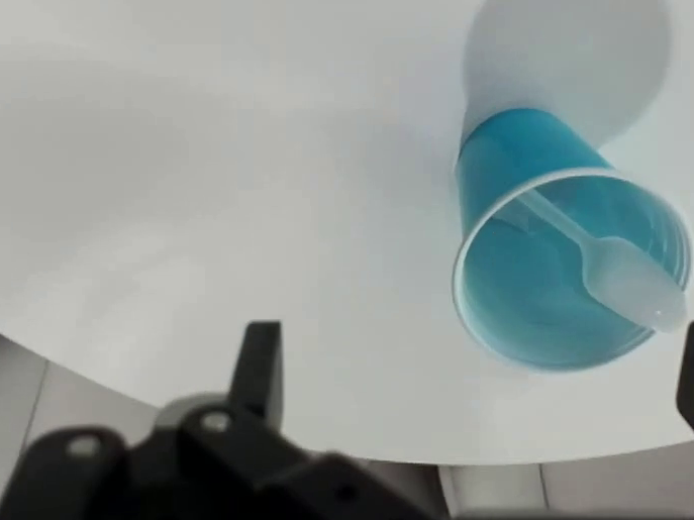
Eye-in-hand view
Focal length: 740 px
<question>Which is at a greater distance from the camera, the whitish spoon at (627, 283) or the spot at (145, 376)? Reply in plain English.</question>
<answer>That would be the spot at (145, 376).</answer>
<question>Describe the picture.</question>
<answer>A blue cup holding a whitish plastic spoon stands on a white table with a curved edge, with parts of a black gripper visible at the edges of the view.</answer>
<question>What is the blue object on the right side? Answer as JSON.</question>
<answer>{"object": "cup"}</answer>
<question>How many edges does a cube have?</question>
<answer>12 edges</answer>
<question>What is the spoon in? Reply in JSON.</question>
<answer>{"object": "spoon", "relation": "in", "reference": "blue cup"}</answer>
